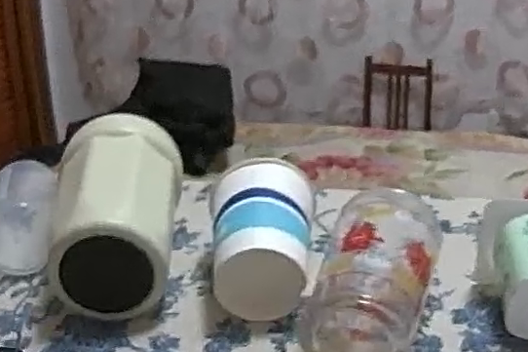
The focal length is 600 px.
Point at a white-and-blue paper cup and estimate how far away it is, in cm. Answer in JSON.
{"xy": [260, 206], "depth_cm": 34.0}
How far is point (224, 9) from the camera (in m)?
2.149
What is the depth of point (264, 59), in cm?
218.7
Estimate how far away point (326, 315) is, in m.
0.272
